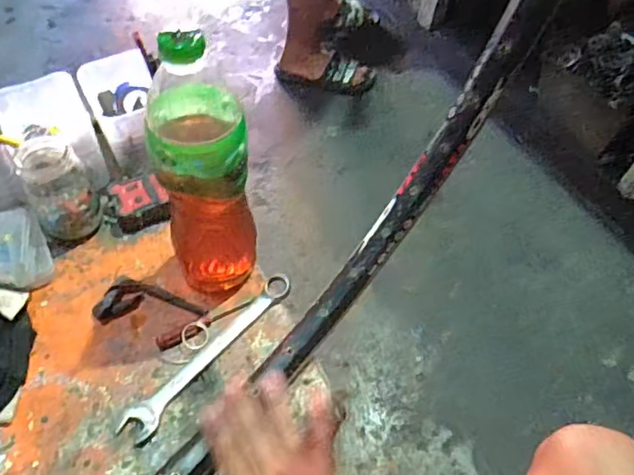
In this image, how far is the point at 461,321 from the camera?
42.50 inches

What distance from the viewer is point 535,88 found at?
135.9 centimetres

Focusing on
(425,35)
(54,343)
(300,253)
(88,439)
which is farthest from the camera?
(425,35)

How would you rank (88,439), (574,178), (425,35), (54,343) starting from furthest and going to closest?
(425,35), (574,178), (54,343), (88,439)

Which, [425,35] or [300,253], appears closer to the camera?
[300,253]

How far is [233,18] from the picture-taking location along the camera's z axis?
170.3 cm

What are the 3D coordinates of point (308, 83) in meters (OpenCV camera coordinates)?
(-0.024, -0.418, 1.475)

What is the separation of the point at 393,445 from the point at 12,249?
0.69m

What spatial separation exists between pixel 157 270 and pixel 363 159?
0.86 metres

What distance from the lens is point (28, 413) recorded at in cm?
47.7

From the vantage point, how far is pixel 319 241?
118.9cm

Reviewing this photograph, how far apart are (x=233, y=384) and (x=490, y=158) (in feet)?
3.42

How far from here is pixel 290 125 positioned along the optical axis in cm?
143.6

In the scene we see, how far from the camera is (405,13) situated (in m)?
1.71

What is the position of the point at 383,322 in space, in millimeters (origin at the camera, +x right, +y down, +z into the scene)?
(135, 172, 1098)

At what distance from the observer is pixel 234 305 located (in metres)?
0.54

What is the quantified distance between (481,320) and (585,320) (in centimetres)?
22.0

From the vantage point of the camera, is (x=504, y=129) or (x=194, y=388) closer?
(x=194, y=388)

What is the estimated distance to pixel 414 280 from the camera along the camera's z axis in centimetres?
114.3

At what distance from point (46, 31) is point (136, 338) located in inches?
54.64

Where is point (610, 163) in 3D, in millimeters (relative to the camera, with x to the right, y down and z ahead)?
(667, -167, 1233)

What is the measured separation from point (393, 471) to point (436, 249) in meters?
0.47
